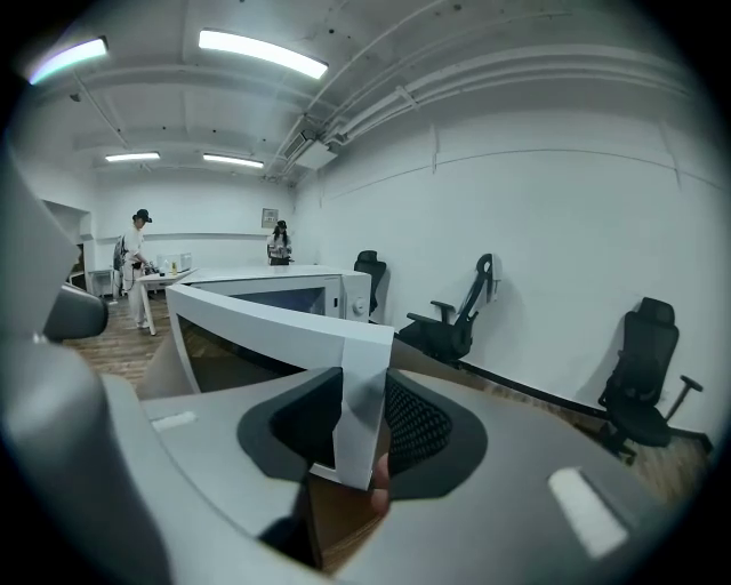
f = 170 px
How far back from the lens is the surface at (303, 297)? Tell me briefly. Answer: That's 1.6 ft.
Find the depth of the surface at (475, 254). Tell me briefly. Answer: 4.7 ft or so.
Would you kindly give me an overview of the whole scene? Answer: A wide fisheye view shows a gripper at the open door of a white microwave. Black office chairs stand along the white wall on the right, and two people wearing dark caps are standing near the back of the room. Bright strip lights and pipes run across the ceiling, and the floor looks like wood.
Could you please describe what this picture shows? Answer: A gripper is at the open door of a white microwave in a white-walled room with black office chairs and two people in the background.
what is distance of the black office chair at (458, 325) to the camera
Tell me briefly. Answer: 3.9 ft or so.
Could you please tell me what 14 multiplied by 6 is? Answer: 14 multiplied by 6 is 84.
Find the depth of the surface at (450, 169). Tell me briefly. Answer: About 4.9 ft.
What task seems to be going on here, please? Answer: Opening or closing a microwave door
